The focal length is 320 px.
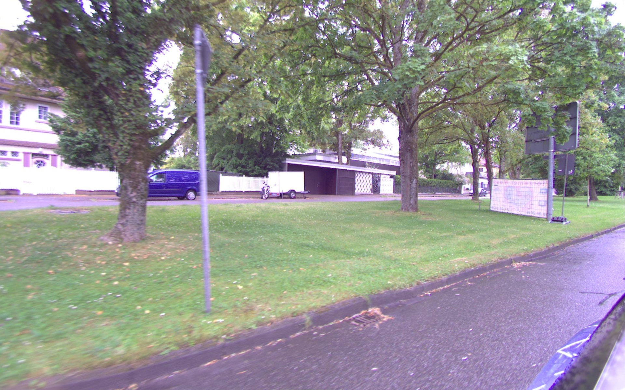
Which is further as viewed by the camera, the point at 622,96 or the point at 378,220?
the point at 622,96

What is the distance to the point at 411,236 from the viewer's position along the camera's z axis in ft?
30.0

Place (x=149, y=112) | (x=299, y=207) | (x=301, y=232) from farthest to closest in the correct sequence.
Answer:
(x=299, y=207) → (x=301, y=232) → (x=149, y=112)

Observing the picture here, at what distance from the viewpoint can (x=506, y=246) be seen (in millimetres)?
8321

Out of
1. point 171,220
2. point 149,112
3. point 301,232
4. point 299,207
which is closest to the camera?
point 149,112

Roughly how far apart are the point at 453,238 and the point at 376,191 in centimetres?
3346

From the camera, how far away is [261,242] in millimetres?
7308

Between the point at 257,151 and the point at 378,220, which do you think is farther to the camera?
the point at 257,151

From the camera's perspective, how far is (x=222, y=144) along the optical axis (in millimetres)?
28517

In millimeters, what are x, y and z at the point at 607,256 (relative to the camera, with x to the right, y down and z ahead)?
(7270, 1538, 7840)

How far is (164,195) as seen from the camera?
1872cm

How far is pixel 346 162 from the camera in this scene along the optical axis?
41.4 metres

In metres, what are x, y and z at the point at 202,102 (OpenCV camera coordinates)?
(-1.11, -0.89, 3.39)

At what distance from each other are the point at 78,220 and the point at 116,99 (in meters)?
4.34

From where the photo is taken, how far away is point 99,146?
20.6 ft

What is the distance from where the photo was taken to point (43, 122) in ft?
80.0

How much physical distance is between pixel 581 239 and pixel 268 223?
10106 mm

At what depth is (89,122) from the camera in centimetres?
639

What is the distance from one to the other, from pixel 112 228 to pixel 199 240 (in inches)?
66.5

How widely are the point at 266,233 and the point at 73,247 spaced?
4.10 metres

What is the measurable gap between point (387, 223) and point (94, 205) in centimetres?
998

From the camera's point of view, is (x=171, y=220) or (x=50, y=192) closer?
(x=171, y=220)

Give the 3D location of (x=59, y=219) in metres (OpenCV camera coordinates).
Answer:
(-6.60, 0.71, 8.57)
